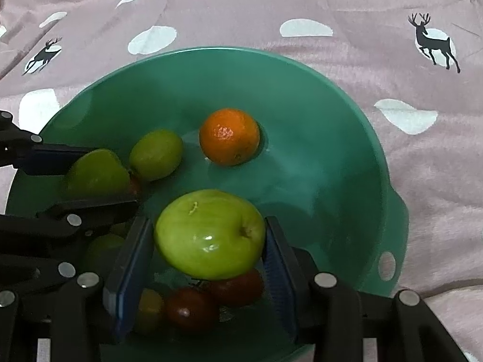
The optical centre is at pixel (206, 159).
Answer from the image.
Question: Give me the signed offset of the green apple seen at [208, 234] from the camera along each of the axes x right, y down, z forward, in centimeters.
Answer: (0.0, 2.8, 9.7)

